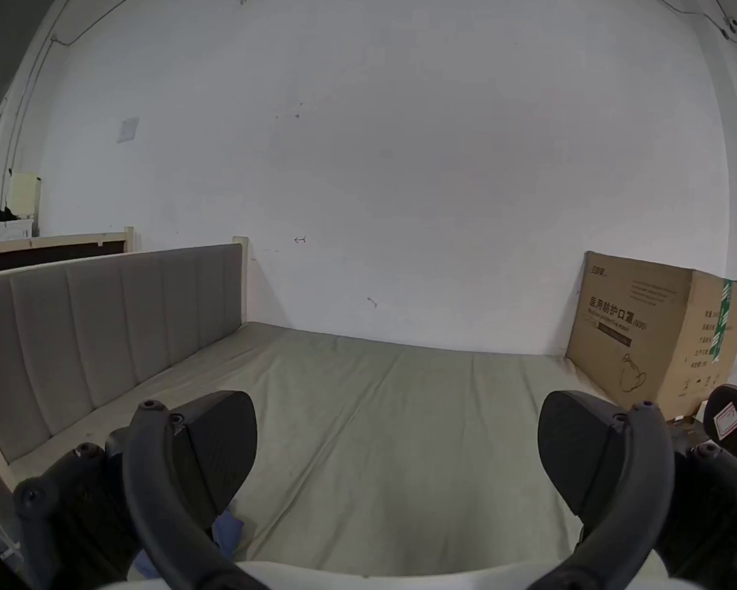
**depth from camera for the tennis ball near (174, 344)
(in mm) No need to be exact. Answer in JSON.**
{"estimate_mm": null}

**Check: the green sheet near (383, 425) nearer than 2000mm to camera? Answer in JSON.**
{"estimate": true}

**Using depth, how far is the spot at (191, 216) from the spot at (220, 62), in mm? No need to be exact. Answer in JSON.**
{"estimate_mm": 849}

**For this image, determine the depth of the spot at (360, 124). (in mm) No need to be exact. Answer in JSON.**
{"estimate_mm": 1012}

